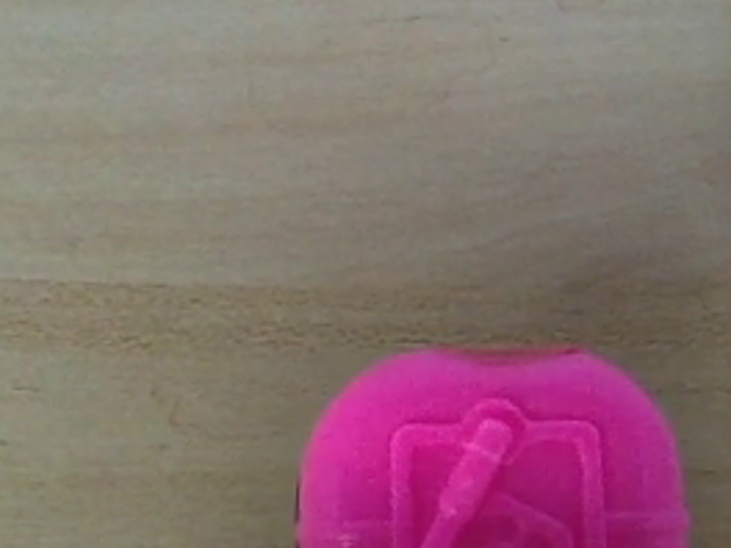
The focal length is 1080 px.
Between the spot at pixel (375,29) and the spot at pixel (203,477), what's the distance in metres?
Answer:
~0.061 m
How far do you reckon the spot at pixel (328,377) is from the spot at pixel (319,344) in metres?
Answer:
The distance is about 0.004 m.
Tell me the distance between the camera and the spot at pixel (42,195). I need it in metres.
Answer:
I'd estimate 0.130 m.
